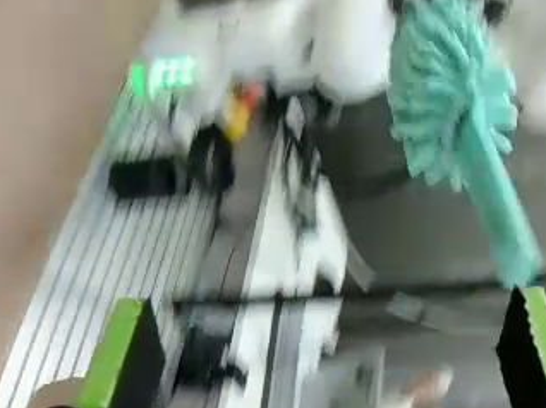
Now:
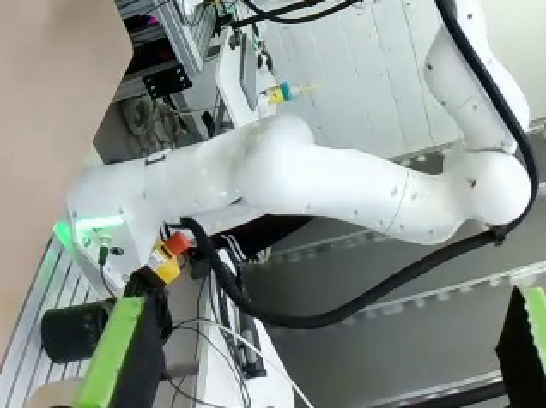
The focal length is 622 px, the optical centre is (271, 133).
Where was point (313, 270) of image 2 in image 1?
[381, 126]
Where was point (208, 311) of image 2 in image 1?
[271, 161]
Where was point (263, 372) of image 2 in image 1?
[318, 226]
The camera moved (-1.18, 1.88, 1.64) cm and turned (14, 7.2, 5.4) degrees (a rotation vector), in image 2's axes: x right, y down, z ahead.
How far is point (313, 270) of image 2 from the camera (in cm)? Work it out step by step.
Match in image 1: (381, 126)
Lens distortion: small
Corrected for the turn = (381, 126) rotated by (-14, -7.2, -5.4) degrees = (309, 273)
Parallax in x = 309 - 313 = -4 px, too small to triangulate
Depth: about 381.8 cm
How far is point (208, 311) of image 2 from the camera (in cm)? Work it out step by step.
Match in image 1: (271, 161)
Lens distortion: too large to triangulate
Depth: about 120.2 cm
